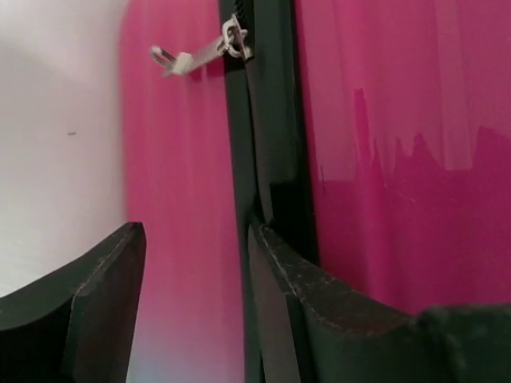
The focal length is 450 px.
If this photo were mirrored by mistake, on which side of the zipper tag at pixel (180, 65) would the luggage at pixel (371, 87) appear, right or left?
left
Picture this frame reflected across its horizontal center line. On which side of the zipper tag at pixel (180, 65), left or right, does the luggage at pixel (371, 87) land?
right
